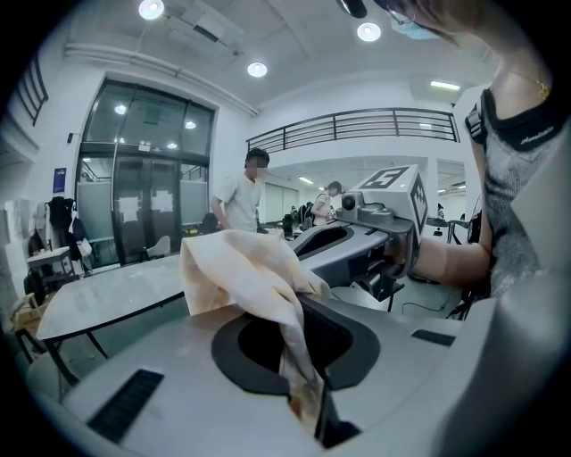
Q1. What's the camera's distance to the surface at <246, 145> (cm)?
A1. 437.9

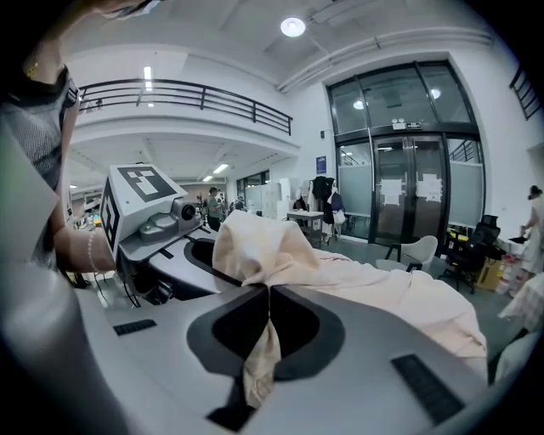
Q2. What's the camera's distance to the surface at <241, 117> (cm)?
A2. 249.7

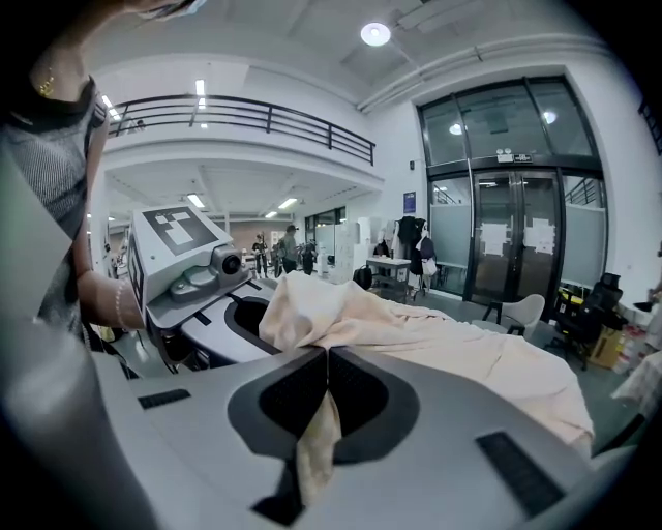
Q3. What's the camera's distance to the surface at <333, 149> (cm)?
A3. 280.4

